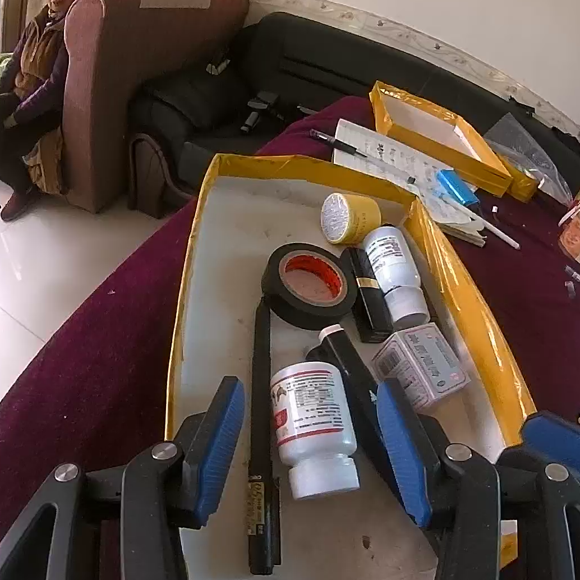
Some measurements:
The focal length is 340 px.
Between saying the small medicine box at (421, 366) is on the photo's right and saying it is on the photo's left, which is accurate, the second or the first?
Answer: the first
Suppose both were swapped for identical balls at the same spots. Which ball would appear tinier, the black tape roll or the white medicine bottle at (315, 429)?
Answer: the black tape roll
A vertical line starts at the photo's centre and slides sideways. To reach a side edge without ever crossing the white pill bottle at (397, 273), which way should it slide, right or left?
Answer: left
